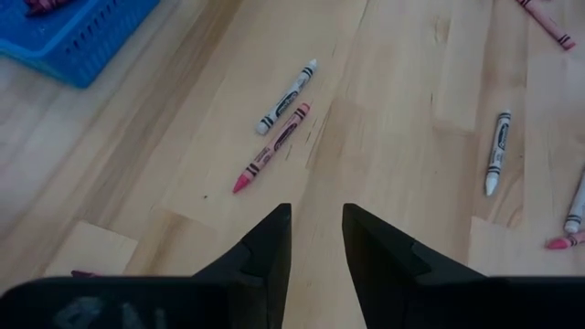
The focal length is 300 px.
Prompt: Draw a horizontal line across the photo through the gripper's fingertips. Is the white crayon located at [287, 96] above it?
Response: Yes.

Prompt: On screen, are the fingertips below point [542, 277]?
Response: No.

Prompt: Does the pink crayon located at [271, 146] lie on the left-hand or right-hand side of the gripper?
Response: Left, that's it.

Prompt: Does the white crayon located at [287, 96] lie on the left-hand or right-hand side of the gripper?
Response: Left, that's it.

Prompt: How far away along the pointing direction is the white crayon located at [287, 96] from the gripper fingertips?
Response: Roughly 5.9 inches.

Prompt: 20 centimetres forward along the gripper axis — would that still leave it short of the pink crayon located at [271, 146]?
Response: no

